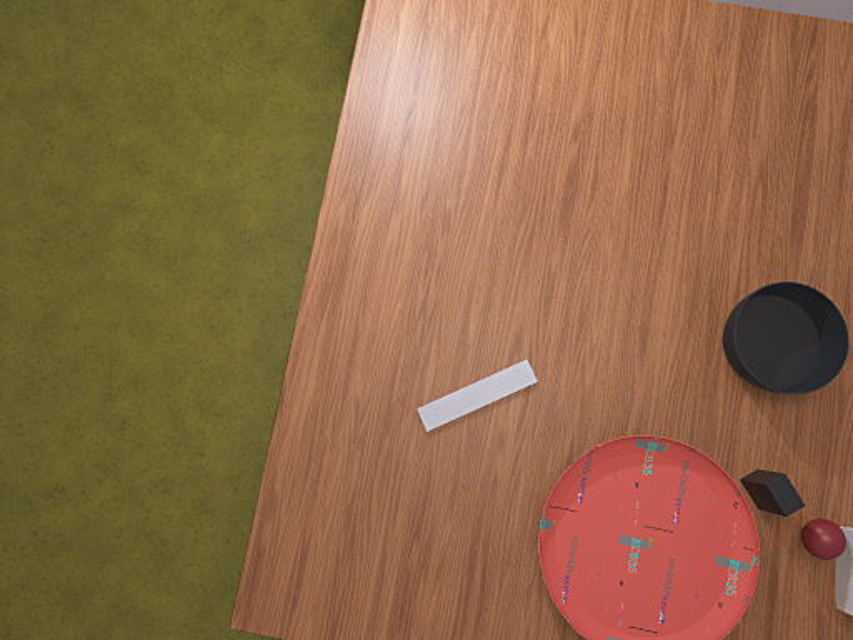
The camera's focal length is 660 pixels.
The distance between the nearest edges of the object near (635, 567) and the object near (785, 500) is 0.012 m.
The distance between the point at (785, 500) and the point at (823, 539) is 0.064 m.
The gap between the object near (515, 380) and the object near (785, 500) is 0.235 m.
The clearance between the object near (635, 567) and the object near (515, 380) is 0.089 m.
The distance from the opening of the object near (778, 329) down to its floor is 0.040 m.
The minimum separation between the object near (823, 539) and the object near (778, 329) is 0.128 m.
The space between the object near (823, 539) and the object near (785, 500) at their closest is 0.032 m.
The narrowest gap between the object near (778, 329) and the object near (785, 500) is 0.079 m.
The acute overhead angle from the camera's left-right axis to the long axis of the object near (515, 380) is 24 degrees.
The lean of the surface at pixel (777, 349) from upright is 90 degrees.
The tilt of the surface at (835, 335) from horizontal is 84 degrees.
